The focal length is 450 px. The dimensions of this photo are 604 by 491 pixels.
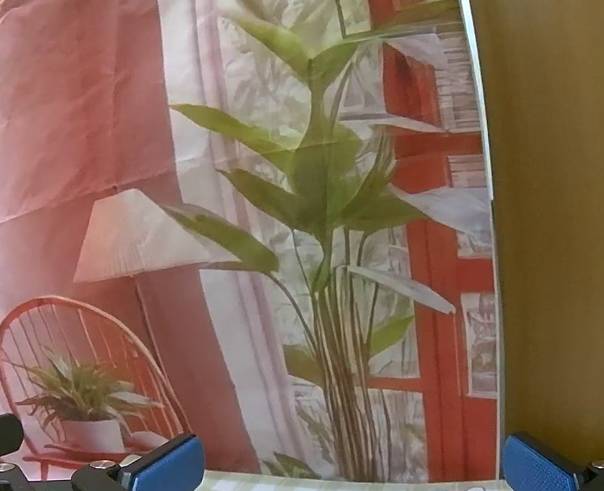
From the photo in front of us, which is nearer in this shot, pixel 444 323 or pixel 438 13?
pixel 438 13

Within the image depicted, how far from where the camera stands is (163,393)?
70.4cm

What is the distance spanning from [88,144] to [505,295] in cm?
61.3

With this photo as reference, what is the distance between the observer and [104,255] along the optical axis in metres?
0.65

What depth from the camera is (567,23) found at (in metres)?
0.45

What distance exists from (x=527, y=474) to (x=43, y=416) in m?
0.93

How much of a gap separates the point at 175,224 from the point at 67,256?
0.21 metres

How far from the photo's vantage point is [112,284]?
0.66 metres

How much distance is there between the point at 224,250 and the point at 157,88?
24.1 centimetres

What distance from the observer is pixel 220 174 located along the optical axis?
1.924 ft

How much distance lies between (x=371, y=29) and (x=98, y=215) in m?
0.45

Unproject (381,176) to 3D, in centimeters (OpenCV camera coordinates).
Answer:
(9.2, -8.3, 54.3)

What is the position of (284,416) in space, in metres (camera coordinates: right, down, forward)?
(-0.029, 0.253, 0.659)

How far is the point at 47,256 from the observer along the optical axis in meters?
0.67

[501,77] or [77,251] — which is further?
[77,251]

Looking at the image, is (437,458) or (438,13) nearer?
(438,13)

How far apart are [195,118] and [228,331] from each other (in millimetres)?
295

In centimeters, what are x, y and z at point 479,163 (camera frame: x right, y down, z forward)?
(20.5, -10.2, 51.2)

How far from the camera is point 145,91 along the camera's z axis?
58.3 centimetres

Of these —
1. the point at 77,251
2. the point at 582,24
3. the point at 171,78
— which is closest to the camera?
the point at 582,24

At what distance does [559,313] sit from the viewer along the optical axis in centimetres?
52.5

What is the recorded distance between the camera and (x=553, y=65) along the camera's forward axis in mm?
470

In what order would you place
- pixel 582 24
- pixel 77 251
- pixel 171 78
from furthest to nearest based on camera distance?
pixel 77 251
pixel 171 78
pixel 582 24
